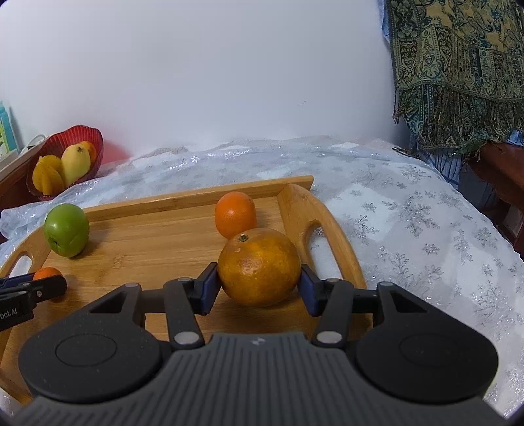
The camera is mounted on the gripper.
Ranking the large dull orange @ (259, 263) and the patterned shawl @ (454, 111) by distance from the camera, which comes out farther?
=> patterned shawl
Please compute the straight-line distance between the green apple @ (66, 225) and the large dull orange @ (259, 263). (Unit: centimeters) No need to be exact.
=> 21
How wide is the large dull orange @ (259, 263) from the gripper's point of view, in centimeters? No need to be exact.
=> 4
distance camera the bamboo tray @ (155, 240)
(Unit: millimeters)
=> 229
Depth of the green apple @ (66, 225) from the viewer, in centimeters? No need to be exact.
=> 19
